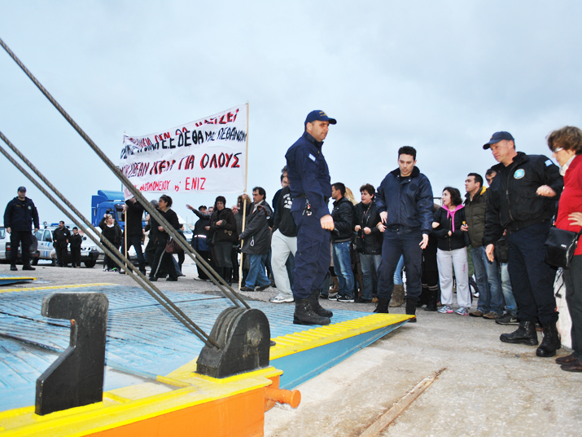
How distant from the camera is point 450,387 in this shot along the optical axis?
250 centimetres

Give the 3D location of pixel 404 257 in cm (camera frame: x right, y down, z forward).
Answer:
(127, 43, 479)

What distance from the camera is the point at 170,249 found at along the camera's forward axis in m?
8.98

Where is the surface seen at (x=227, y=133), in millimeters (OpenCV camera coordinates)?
(-1242, -1660, 8222)

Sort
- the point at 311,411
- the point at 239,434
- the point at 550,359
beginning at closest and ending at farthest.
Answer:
the point at 239,434 → the point at 311,411 → the point at 550,359

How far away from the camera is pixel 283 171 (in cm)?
632

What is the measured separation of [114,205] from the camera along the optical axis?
68.0 feet

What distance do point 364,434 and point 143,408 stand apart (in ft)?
3.43

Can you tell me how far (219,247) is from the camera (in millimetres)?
8714

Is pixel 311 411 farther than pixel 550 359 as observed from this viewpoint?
No

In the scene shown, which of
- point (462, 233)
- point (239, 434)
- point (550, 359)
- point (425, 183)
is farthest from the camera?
point (462, 233)

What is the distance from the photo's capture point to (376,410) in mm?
2209

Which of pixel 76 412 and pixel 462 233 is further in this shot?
pixel 462 233

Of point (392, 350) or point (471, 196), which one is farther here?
point (471, 196)

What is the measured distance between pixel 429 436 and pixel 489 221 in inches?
106

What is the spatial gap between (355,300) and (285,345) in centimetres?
450

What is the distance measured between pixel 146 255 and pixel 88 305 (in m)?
8.57

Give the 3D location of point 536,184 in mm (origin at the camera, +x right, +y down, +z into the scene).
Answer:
(2075, -286, 3647)

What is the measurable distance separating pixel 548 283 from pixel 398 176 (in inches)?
80.2

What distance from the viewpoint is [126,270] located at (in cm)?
158

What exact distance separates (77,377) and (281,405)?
1070 mm

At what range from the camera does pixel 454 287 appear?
8.67 m

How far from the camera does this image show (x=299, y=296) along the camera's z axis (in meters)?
3.63
